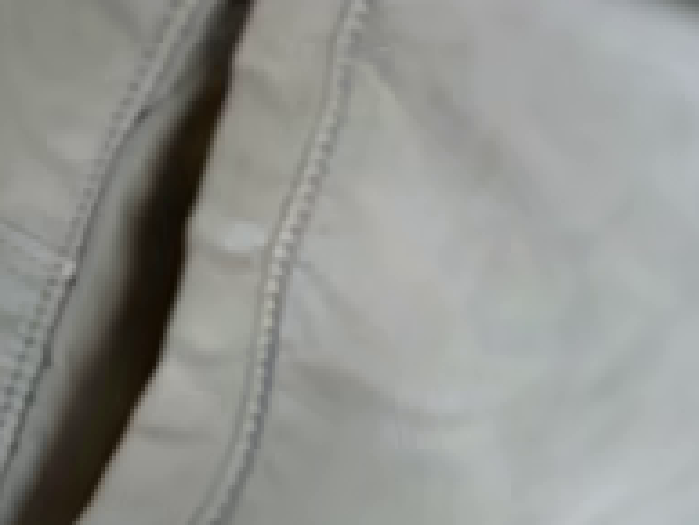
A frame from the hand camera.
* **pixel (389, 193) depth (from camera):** 0.213 meters.
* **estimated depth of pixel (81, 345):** 0.193 meters.
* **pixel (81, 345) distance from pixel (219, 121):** 0.044 meters.
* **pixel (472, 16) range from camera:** 0.220 meters.
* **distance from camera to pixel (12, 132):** 0.186 meters.
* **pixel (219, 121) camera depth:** 0.201 meters.
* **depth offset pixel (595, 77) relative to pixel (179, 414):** 0.031 meters.
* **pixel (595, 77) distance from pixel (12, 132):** 0.105 meters.
